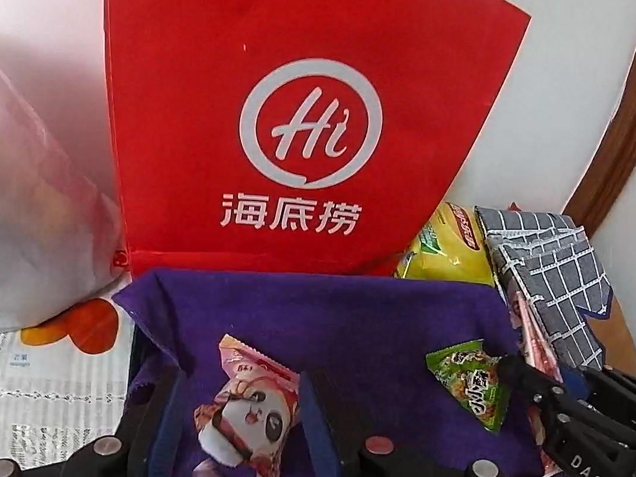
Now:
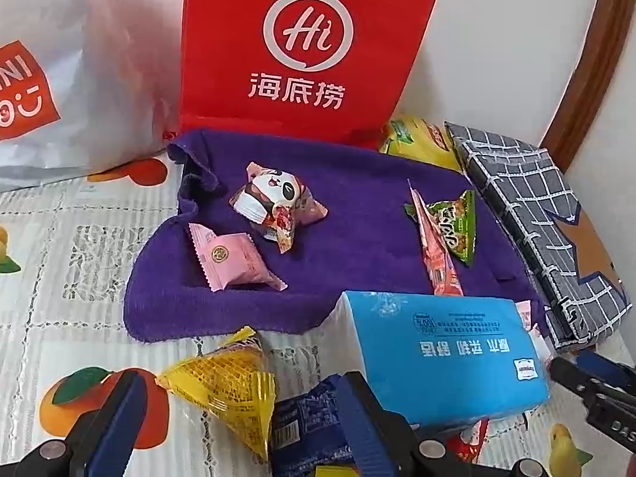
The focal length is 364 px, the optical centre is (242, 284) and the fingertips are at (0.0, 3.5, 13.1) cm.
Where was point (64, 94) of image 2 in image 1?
out of view
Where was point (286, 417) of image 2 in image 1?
out of view
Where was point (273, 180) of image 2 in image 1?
[253, 412]
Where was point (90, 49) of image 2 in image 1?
out of view
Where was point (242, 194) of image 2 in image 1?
[209, 426]
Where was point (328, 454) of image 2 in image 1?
out of view
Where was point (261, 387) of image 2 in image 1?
out of view
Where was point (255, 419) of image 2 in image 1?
out of view
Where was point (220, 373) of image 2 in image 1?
out of view
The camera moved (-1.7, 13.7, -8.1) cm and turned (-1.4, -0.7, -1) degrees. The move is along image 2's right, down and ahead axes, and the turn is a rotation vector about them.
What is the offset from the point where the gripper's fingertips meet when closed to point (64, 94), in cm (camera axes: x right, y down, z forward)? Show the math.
Same point in image 1: out of view, so can't triangulate
Estimated depth ≈ 24.3 cm
Right of the camera ≈ -14.6 cm
Down from the camera ≈ -15.5 cm
Offset = (right, down, depth) - fingertips = (-14.6, -15.5, 24.3) - (0.0, 3.5, 13.1) = (-14.6, -19.0, 11.2) cm
Between the fingers? no
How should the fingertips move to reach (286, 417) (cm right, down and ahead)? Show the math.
Same point in image 1: out of view, so can't triangulate
Estimated depth ≈ 19.3 cm
Right of the camera ≈ 2.4 cm
Down from the camera ≈ 7.4 cm
Offset = (right, down, depth) - fingertips = (2.4, 7.4, 19.3) - (0.0, 3.5, 13.1) = (2.4, 3.9, 6.2) cm
Between the fingers? no
